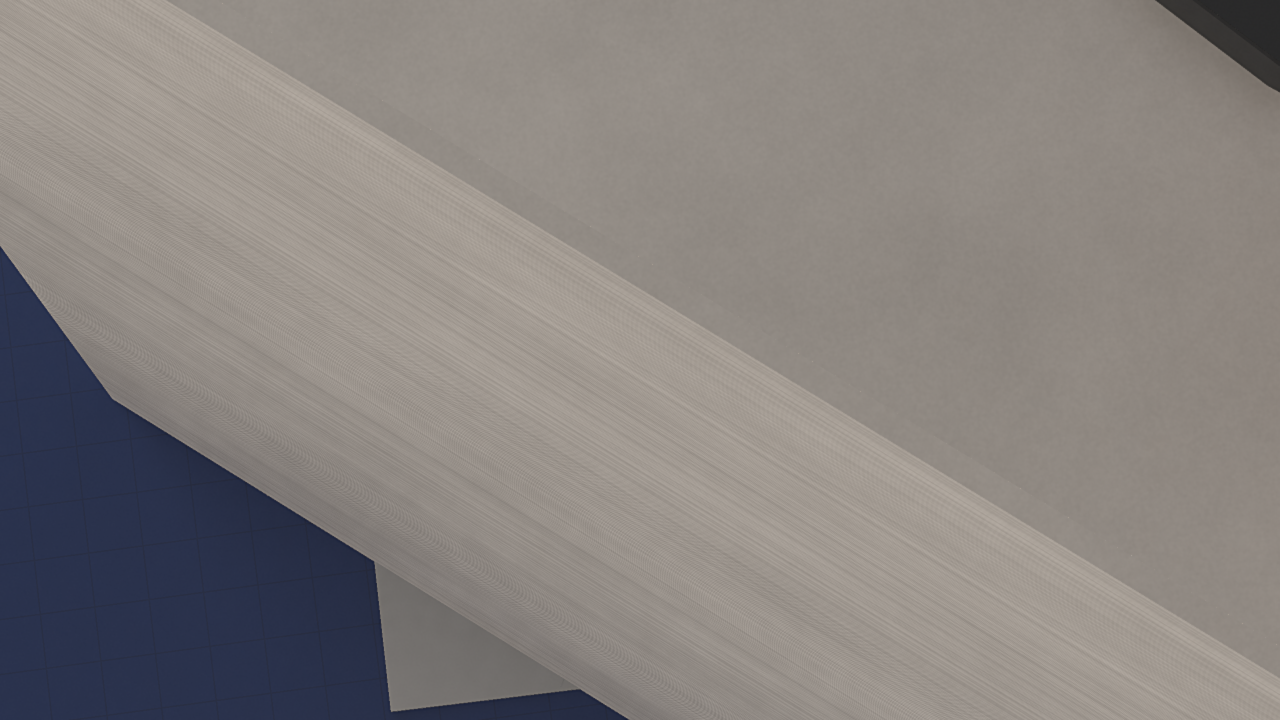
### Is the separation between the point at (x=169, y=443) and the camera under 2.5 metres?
yes

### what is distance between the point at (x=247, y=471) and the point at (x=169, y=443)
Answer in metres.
Approximately 0.05 metres.

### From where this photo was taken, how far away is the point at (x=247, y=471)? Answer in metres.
I'd say 1.26 metres.

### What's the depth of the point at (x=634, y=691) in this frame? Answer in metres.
Somewhere near 1.19 metres.

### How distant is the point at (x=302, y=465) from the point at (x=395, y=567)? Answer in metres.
It comes to 0.13 metres.

